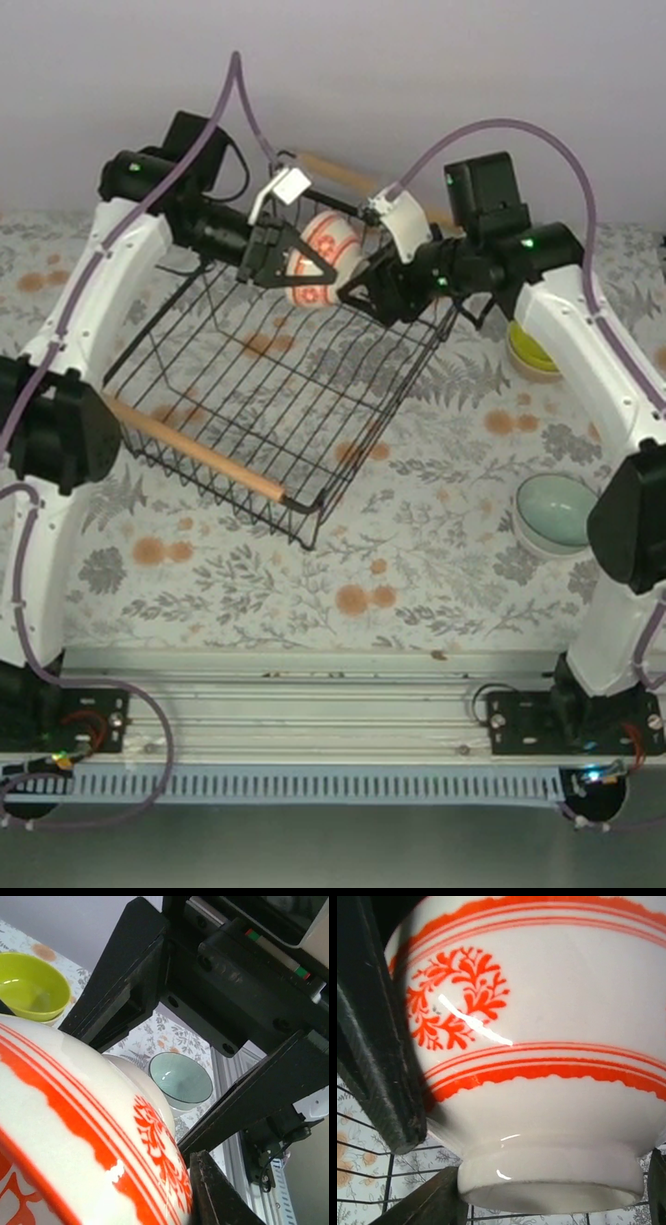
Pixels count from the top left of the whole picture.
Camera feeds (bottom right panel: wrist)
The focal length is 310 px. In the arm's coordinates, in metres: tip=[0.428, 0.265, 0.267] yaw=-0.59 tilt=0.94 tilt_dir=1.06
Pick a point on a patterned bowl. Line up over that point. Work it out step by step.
Patterned bowl: pixel (559, 1041)
Where the gripper would land: (554, 1183)
Error right in the picture ≈ 0.007 m
Error up in the picture ≈ 0.022 m
Picture right, in the arm's axes = (cos(yaw), sin(yaw)) = (cos(-0.59), sin(-0.59)) = (0.831, -0.556)
Picture up, in the arm's axes = (-sin(yaw), cos(yaw)) = (0.556, 0.831)
Move = error right × picture right + error up × picture up = 0.007 × (0.831, -0.556) + 0.022 × (0.556, 0.831) = (0.018, 0.014) m
Goal = tip + move = (0.428, 0.265) + (0.018, 0.014) = (0.446, 0.279) m
Distance to move = √(0.018² + 0.014²) = 0.023 m
Lined up before the move (within 0.02 m)? 0.023 ≥ 0.02, so no
